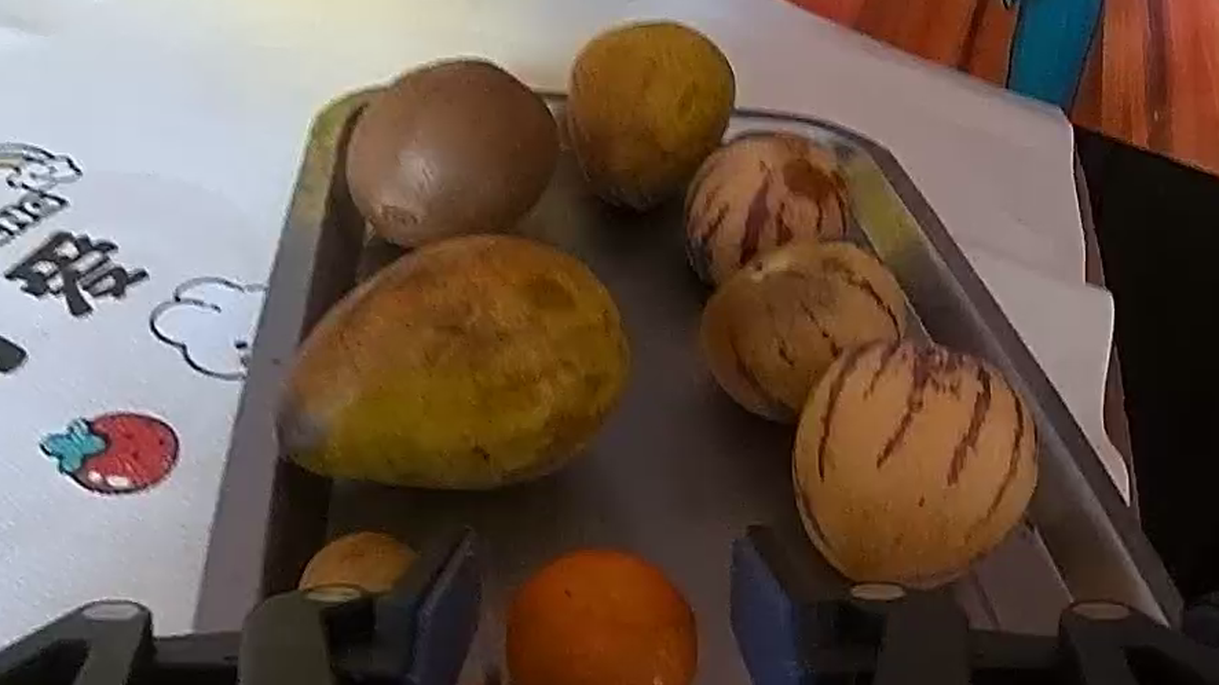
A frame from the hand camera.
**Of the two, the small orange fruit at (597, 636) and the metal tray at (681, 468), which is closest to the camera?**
The small orange fruit

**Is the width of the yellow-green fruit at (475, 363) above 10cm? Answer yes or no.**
No

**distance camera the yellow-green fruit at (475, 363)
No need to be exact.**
19cm

